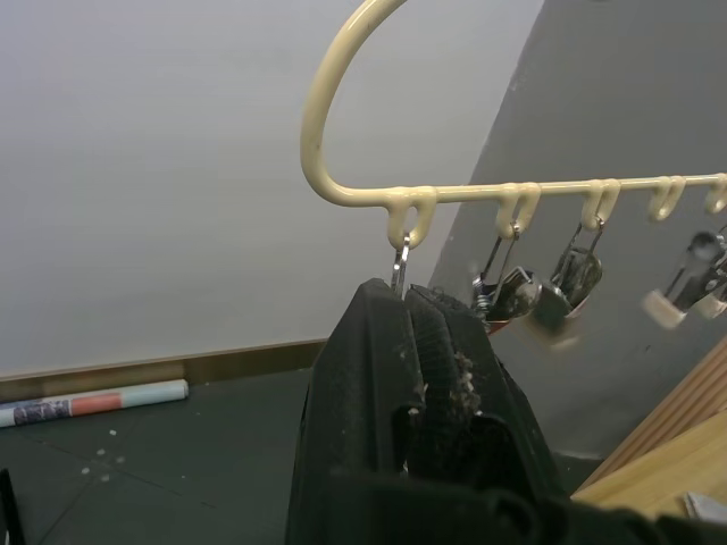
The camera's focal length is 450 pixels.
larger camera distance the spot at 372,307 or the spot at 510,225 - the spot at 510,225
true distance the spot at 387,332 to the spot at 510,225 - 4.3 in
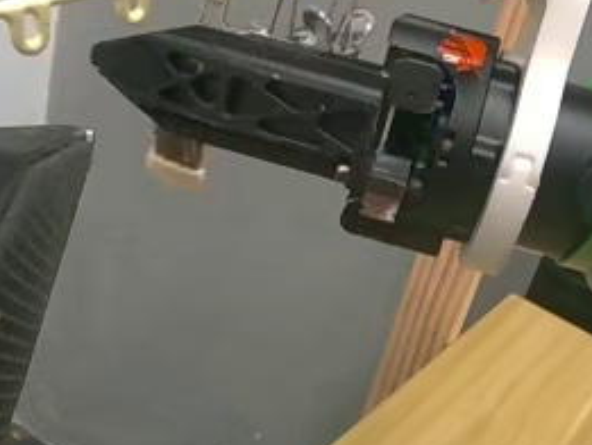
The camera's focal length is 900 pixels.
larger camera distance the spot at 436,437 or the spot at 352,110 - the spot at 436,437
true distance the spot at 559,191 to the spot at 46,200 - 6.0 in
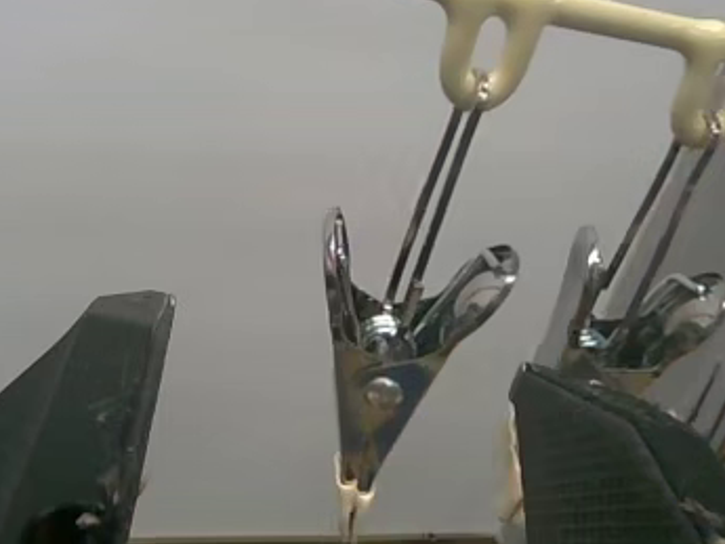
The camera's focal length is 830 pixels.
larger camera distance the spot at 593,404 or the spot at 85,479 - the spot at 593,404
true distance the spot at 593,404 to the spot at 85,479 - 2.1 in
